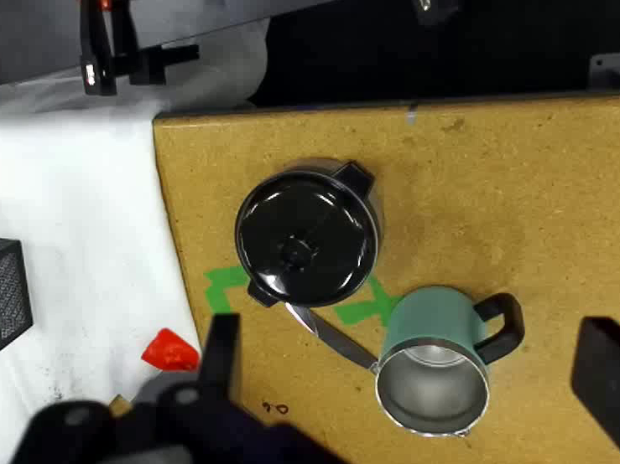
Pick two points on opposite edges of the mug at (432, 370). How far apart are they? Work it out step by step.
Physical span ~ 12.8 cm
Edges: (404, 427), (470, 299)
Apparent span = sqrt((470 - 404)**2 + (427 - 299)**2) = 144 px
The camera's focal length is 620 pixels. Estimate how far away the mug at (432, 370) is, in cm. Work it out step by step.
Depth = focal length * physical span / apparent span = 620 * 12.8 / 144 = 55.1 cm
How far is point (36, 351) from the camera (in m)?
0.752
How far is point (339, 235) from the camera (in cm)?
51.9
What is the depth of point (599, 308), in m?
0.551
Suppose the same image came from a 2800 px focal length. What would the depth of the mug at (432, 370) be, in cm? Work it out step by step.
Depth = focal length * physical span / apparent span = 2800 * 12.8 / 144 = 248.9 cm
